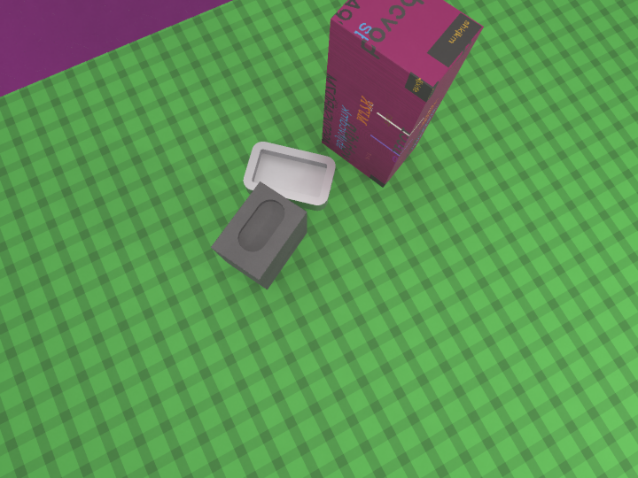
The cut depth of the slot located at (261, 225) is 5 mm.
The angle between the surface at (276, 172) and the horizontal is 0°.
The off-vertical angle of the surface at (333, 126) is 0°.
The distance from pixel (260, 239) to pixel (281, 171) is 106 mm.
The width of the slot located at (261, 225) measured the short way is 24 mm.
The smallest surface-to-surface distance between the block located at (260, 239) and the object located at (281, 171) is 8 mm.
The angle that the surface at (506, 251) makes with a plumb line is 90°.
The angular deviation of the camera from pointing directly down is 13°.
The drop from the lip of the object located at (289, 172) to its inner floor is 11 mm.
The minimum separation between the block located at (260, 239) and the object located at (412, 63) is 86 mm.
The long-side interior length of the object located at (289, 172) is 69 mm.
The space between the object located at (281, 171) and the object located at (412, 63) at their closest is 14 mm.
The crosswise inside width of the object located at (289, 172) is 36 mm.
